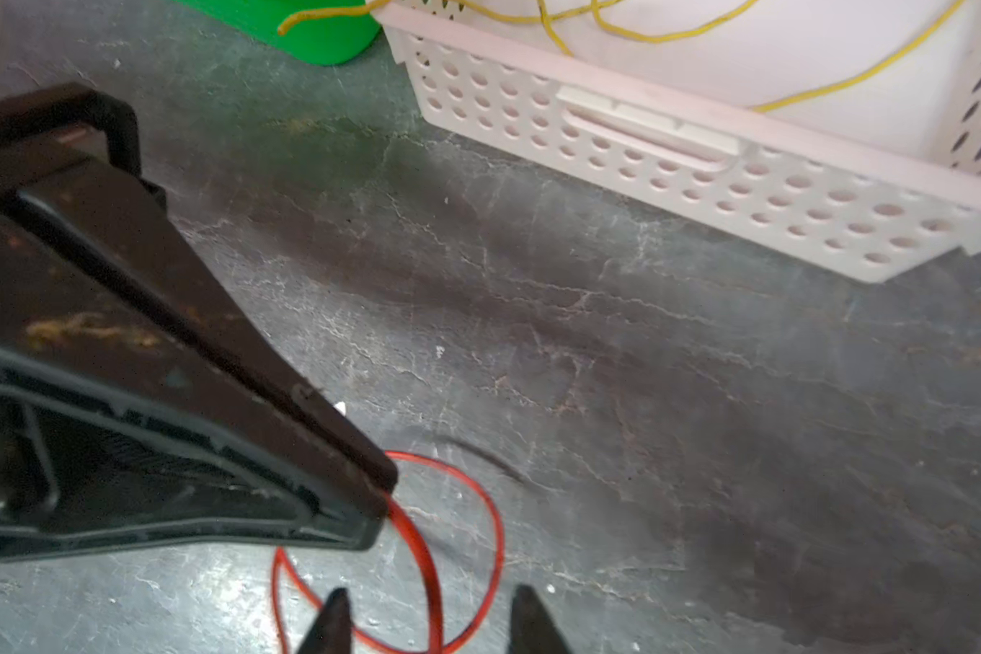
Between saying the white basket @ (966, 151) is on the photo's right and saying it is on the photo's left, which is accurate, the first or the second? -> The first
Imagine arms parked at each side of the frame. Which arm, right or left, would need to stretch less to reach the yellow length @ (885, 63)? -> Right
